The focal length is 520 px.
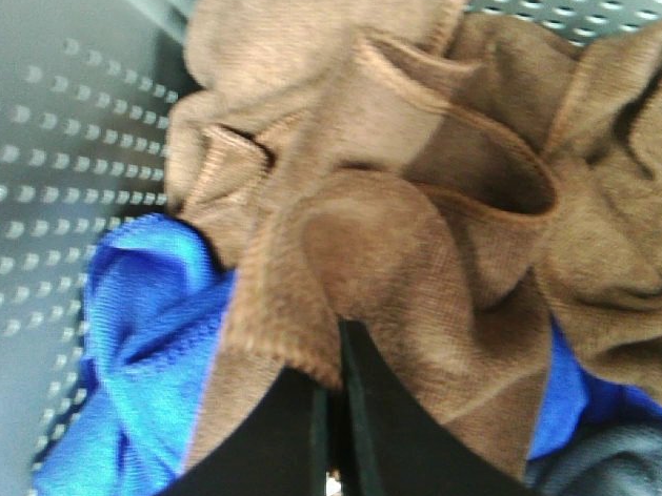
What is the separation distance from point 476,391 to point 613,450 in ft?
0.249

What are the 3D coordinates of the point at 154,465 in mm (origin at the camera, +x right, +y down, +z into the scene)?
(-60, 73, 181)

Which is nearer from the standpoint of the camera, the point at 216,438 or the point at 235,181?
the point at 216,438

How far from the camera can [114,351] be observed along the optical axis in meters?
0.174

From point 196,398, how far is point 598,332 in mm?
131

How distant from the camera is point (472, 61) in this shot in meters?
0.160

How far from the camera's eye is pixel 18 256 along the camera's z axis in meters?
0.146

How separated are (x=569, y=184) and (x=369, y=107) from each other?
7.3cm

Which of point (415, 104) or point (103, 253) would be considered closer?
point (415, 104)

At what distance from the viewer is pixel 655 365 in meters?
0.167

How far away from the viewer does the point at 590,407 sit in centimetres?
19.0

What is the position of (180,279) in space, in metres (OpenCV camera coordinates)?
(-0.056, 0.012, 0.196)

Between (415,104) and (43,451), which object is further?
(43,451)

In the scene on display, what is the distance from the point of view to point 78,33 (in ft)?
0.451

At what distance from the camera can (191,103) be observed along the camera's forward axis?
0.562ft

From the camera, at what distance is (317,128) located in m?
0.147

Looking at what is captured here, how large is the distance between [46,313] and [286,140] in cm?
9.7

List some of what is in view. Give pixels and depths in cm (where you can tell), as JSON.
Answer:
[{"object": "blue cloth", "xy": [144, 343], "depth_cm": 17.4}, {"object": "towel", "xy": [417, 227]}]
